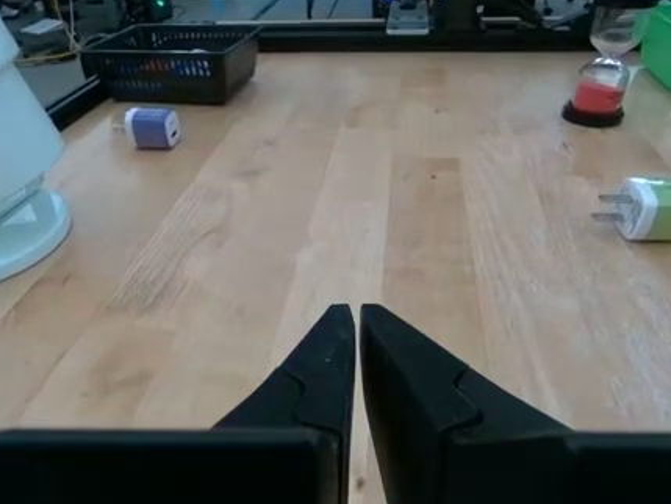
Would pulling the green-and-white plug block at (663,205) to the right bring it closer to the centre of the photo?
no

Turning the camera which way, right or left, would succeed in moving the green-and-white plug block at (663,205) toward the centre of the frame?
right

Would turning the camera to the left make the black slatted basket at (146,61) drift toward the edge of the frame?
no

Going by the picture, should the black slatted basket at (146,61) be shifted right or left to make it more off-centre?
left

